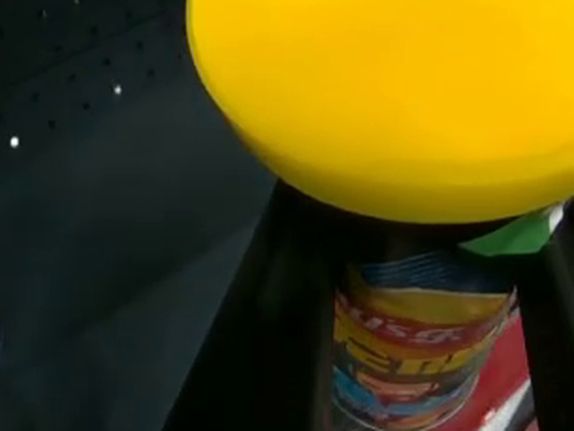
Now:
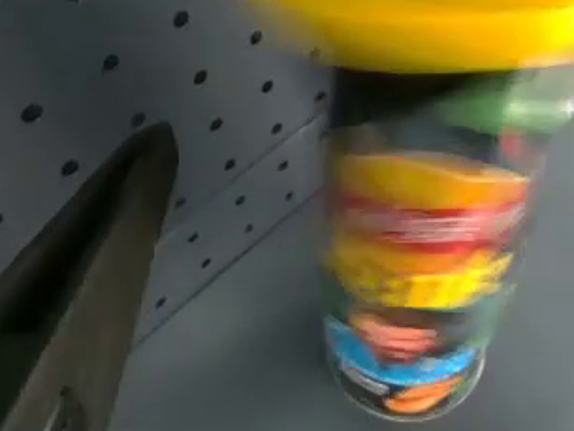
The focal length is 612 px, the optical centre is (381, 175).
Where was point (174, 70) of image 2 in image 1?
out of view
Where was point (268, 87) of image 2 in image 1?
out of view
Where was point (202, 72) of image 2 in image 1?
out of view
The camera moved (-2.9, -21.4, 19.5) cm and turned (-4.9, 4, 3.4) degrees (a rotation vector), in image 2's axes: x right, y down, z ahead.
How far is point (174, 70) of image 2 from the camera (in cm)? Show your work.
Same point in image 1: out of view, so can't triangulate
Depth ≈ 20.4 cm
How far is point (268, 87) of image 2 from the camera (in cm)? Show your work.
Same point in image 1: out of view, so can't triangulate
Depth ≈ 24.7 cm
